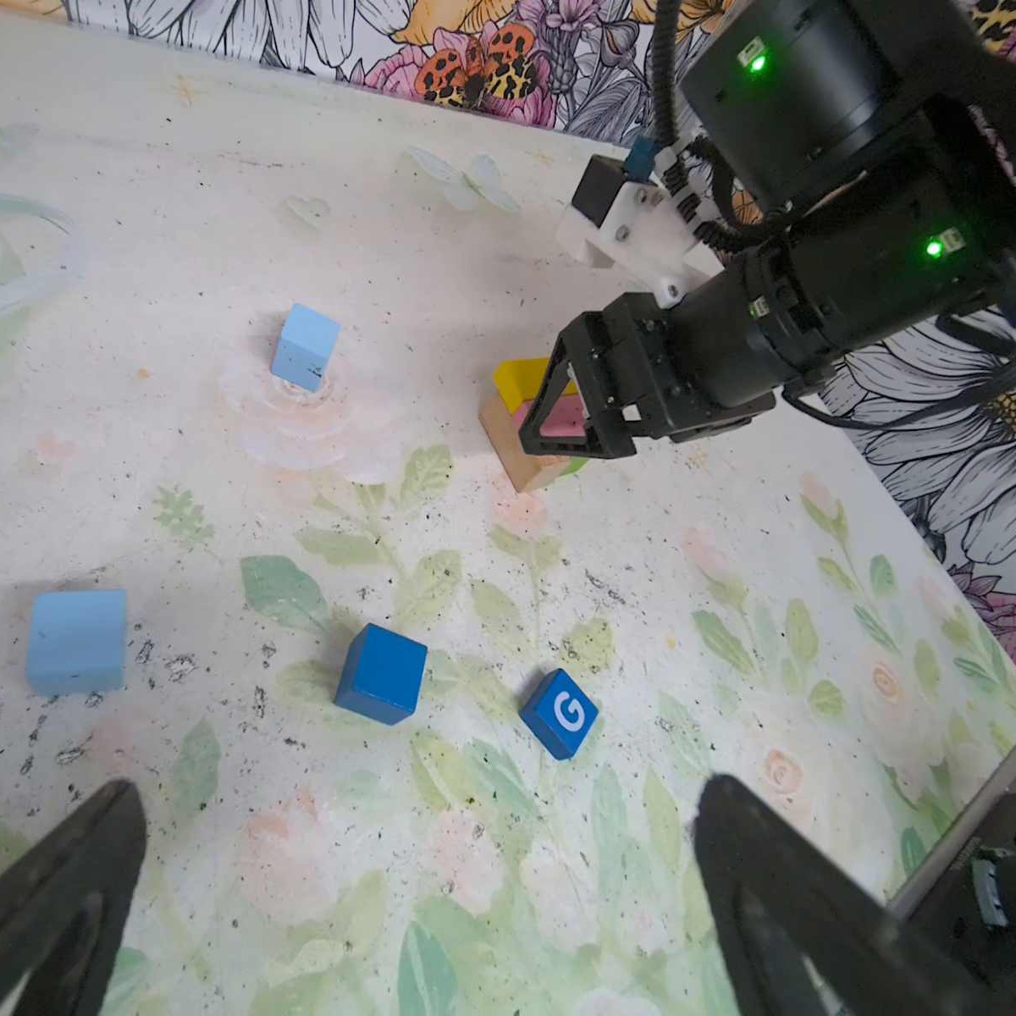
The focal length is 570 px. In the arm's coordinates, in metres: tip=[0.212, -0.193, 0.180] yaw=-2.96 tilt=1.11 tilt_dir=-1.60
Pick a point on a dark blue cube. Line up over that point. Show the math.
Dark blue cube: at (379, 689)
Where the gripper would land: (254, 876)
Gap right in the picture ≈ 0.038 m
Gap up in the picture ≈ 0.062 m
Picture right, in the arm's axes = (cos(yaw), sin(yaw)) = (cos(-2.96), sin(-2.96)) = (-0.984, -0.181)
Picture up, in the arm's axes = (-sin(yaw), cos(yaw)) = (0.181, -0.984)
Move = gap right · picture right + gap up · picture up = 0.038 · (-0.984, -0.181) + 0.062 · (0.181, -0.984) = (-0.026, -0.068) m
Target = tip + move = (0.212, -0.193) + (-0.026, -0.068) = (0.186, -0.261) m
Distance to move = √((-0.026)² + (-0.068)²) = 0.073 m
Already lined up (within 0.02 m)? 0.073 ≥ 0.02, so no
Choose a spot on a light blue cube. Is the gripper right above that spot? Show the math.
Light blue cube: at (80, 622)
Where the gripper would land: (254, 876)
Gap right in the picture ≈ -0.080 m
Gap up in the picture ≈ 0.074 m
Picture right, in the arm's axes = (cos(yaw), sin(yaw)) = (cos(-2.96), sin(-2.96)) = (-0.984, -0.181)
Picture up, in the arm's axes = (-sin(yaw), cos(yaw)) = (0.181, -0.984)
Move = gap right · picture right + gap up · picture up = -0.080 · (-0.984, -0.181) + 0.074 · (0.181, -0.984) = (0.092, -0.058) m
Target = tip + move = (0.212, -0.193) + (0.092, -0.058) = (0.304, -0.251) m
Distance to move = √(0.092² + (-0.058)²) = 0.109 m
Lined up (within 0.02 m)? 0.109 ≥ 0.02, so no
